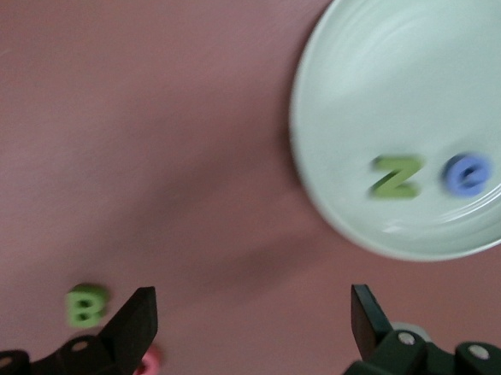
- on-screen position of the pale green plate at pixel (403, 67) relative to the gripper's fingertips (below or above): Above.
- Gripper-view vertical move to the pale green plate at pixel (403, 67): Up.
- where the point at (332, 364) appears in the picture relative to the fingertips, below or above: Below.
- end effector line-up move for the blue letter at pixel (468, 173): Right by 15 centimeters / up by 5 centimeters.
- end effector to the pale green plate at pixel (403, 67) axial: 6 centimeters.
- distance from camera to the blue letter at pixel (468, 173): 23 centimeters.
